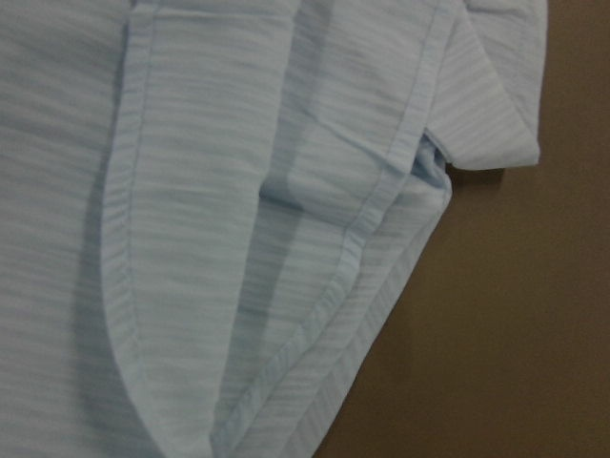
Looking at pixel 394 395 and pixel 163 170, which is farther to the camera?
pixel 394 395

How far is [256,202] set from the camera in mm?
156

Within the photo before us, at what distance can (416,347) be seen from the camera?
0.18 m

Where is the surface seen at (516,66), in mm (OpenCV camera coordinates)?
(95, -73, 200)

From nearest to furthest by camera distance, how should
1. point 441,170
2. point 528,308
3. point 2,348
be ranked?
1. point 2,348
2. point 441,170
3. point 528,308

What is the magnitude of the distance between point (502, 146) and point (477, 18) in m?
0.07

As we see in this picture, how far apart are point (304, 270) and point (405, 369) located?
62 mm

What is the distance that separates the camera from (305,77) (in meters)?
0.16

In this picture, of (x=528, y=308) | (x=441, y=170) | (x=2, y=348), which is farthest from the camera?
(x=528, y=308)

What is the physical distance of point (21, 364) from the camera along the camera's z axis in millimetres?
134

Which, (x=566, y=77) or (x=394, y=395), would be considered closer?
(x=394, y=395)

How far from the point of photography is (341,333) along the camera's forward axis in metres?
0.17

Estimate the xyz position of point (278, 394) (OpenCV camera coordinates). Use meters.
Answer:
(-0.010, 0.061, 0.160)

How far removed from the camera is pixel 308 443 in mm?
164

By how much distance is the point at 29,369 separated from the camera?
134 mm

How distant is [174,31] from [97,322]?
0.10m

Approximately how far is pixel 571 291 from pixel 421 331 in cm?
8.3

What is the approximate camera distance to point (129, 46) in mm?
145

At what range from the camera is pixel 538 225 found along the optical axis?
20.3 cm

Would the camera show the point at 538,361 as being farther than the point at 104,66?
Yes

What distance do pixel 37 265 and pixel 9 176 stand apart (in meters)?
0.03

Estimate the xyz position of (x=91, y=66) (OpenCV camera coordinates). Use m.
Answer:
(-0.069, -0.052, 0.141)

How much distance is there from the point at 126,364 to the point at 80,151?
0.07 meters
